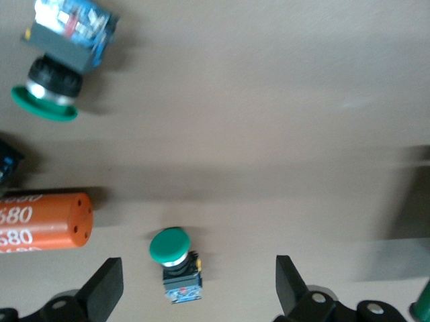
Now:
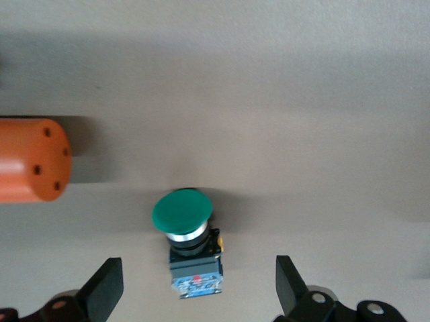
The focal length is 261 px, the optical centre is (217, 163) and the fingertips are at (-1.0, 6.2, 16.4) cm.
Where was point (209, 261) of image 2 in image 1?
[190, 278]
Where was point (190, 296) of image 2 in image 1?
[179, 302]
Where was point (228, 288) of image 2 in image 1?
[206, 294]
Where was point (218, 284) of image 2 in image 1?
[198, 293]
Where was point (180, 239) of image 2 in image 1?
[169, 265]
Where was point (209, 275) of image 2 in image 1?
[192, 287]
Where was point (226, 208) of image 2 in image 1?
[203, 239]
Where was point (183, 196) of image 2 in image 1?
[170, 234]
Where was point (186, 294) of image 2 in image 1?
[176, 301]
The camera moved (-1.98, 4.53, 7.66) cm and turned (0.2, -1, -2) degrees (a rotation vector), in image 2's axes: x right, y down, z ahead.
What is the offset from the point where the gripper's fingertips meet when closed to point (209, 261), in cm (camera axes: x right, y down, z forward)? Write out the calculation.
Same point in image 1: (190, 278)
Lens distortion: small
Without the rotation = (190, 278) rotated by (-0.2, 1, 2) degrees = (191, 278)
Shift in x = 191 − 209 = -18 px
Pixels from centre = 191 − 217 = -26 px
Depth = (focal length × move right − pixels from centre × move ahead) / shift = (261 × (-1.98) − (-26) × 7.66) / (-18) = (-516.78 − (-199.16)) / (-18) = -317.62 / (-18) = 17.6 cm
Right of the camera = (x − centre x) × depth / focal length = (209 − 217) × 17.6 / 261 = -0.5 cm
Down from the camera = (y − centre y) × depth / focal length = (261 − 163) × 17.6 / 261 = 6.6 cm
Offset = (right, down, depth) − fingertips = (-0.5, 6.6, 17.6) − (-1.0, 6.2, 16.4) = (0.5, 0.4, 1.2) cm
Would the fingertips close on that exact spot? maybe
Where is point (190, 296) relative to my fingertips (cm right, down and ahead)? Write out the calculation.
Same point in image 1: (179, 302)
Lens distortion: small
Without the rotation = (179, 302) rotated by (-0.2, 1, 2) degrees = (179, 301)
Shift in x = 179 − 190 = -11 px
Pixels from centre = 179 − 217 = -38 px
Depth = (focal length × move right − pixels from centre × move ahead) / shift = (261 × (-1.98) − (-38) × 7.66) / (-11) = (-516.78 − (-291.08)) / (-11) = -225.7 / (-11) = 20.5 cm
Right of the camera = (x − centre x) × depth / focal length = (190 − 217) × 20.5 / 261 = -2.1 cm
Down from the camera = (y − centre y) × depth / focal length = (296 − 163) × 20.5 / 261 = 10.4 cm
Offset = (right, down, depth) − fingertips = (-2.1, 10.4, 20.5) − (-1.0, 6.2, 16.4) = (-1.1, 4.2, 4.1) cm
Would the fingertips close on that exact spot? no
